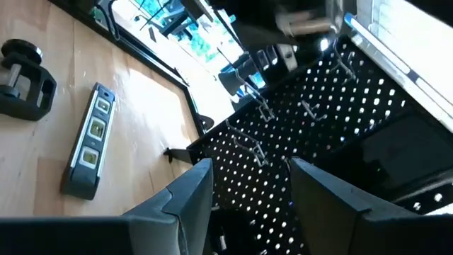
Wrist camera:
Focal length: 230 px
quick check: the dark level at (89, 142) left or right of the tool tip left
The black C-clamp at (38, 77) is the target. How far do I shift sideways and vertically to align in m? Leave out the unit. Use signs: + is right and up. -0.267, 0.012
Work out how far the black C-clamp at (38, 77) is from the camera's viewpoint. (in m) Leave out the unit. 0.302
